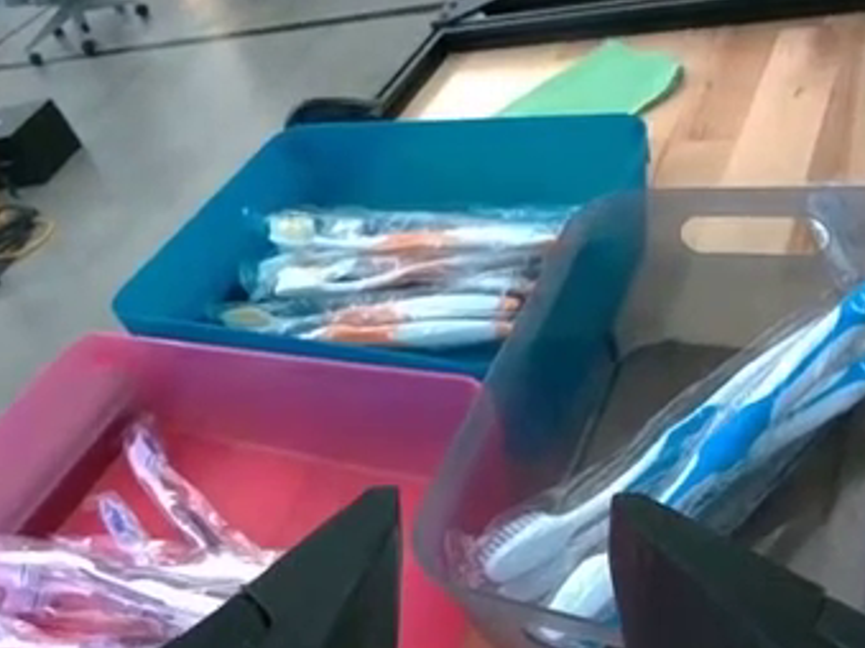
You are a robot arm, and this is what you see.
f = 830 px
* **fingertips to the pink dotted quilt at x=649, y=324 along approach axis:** not visible
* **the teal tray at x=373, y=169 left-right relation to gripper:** left
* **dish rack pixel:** not in view
